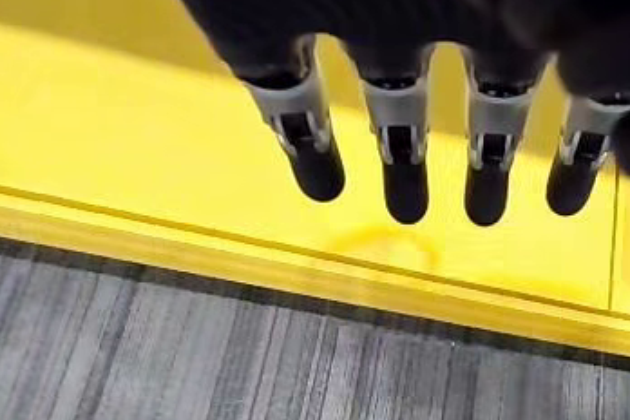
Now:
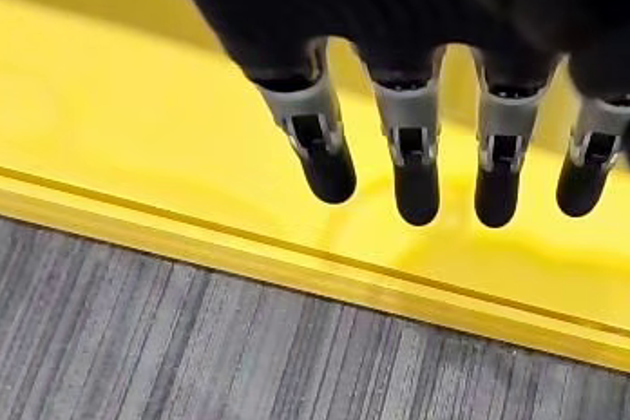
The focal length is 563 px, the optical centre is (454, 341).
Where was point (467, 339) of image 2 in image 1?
[407, 327]
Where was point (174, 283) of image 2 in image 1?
[100, 293]
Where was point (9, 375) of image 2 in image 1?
out of view
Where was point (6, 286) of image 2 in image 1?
out of view
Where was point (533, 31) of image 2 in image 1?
on the gripper
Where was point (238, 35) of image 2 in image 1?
on the gripper
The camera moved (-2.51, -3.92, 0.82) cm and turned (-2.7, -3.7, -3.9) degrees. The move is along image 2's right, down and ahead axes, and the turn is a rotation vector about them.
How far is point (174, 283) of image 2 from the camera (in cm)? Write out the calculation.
Match in image 1: (100, 293)
Lens distortion: small
Without the rotation = (100, 293) rotated by (2.7, 3.7, 3.9) degrees = (152, 246)
Shift in y = 246 - 283 = -37 px
Pixels from centre = 246 - 341 = -95 px
Depth = (focal length * move down - pixels from centre * move ahead) / shift = (563 * (-3.92) - (-95) * 0.82) / (-37) = (-2206.96 - (-77.9)) / (-37) = -2129.06 / (-37) = 57.5 cm
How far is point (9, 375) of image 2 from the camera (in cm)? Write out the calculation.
Match in image 1: out of view, so can't triangulate
Depth: about 55.4 cm
